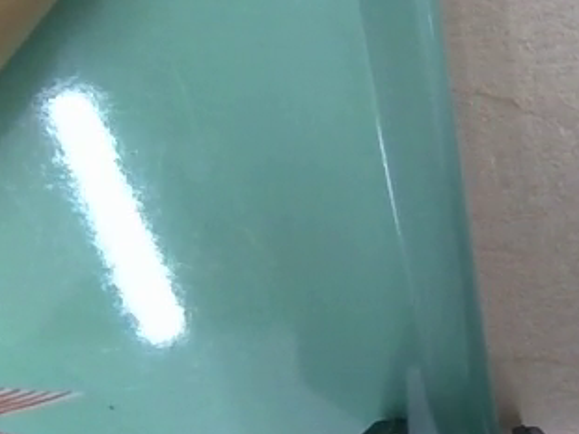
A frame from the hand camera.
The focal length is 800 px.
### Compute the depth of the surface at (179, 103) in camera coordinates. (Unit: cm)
13.3 cm

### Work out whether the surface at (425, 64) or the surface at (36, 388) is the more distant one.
the surface at (36, 388)

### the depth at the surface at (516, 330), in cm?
13.9 cm

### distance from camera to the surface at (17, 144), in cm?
13.9 cm

